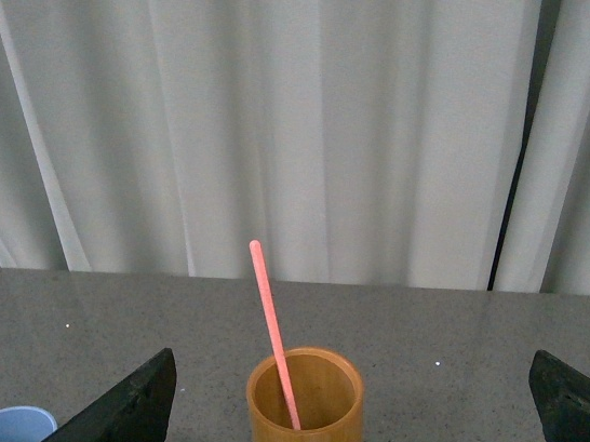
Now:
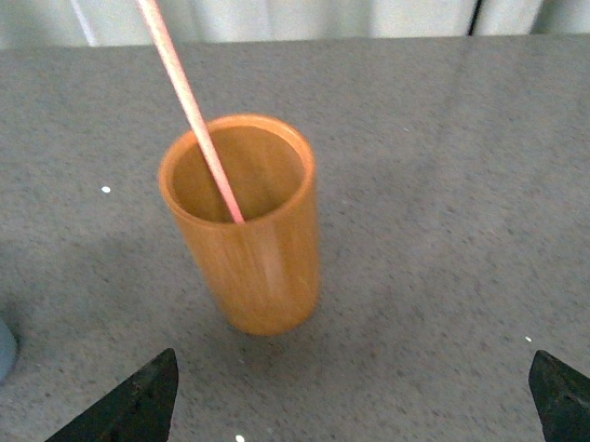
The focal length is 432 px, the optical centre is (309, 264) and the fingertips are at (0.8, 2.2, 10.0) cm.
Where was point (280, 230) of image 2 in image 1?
out of view
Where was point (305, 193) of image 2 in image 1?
[355, 413]
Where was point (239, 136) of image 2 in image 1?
[306, 362]
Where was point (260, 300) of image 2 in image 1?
out of view
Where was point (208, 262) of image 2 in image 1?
out of view
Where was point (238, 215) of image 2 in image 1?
[297, 424]
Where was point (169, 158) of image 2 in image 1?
[255, 372]
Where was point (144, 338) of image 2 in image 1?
out of view
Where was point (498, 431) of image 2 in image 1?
out of view
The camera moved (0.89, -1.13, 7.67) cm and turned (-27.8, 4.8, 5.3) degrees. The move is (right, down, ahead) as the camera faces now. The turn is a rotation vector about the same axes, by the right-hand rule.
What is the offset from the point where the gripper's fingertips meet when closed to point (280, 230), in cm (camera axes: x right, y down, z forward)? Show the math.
Match in image 1: out of view, so can't triangulate
Estimated depth ≈ 20.3 cm
Right of the camera = (x - centre x) × depth / focal length = (280 - 309) × 20.3 / 432 = -1.4 cm
Down from the camera = (y - centre y) × depth / focal length = (230 - 264) × 20.3 / 432 = -1.6 cm
From the fingertips = (right, down, depth) - fingertips = (-1.4, -1.6, 20.3) - (0.8, 2.2, 10.0) = (-2.2, -3.8, 10.3) cm
Between the fingers? no
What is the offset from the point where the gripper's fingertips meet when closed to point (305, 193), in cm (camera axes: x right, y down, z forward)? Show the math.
Match in image 1: (355, 413)
Lens distortion: small, but the parallax is too slight for a reliable depth
Estimated depth ≈ 20.2 cm
Right of the camera = (x - centre x) × depth / focal length = (305 - 309) × 20.2 / 432 = -0.2 cm
Down from the camera = (y - centre y) × depth / focal length = (193 - 264) × 20.2 / 432 = -3.3 cm
From the fingertips = (right, down, depth) - fingertips = (-0.2, -3.3, 20.2) - (0.8, 2.2, 10.0) = (-1.0, -5.5, 10.2) cm
Between the fingers? no
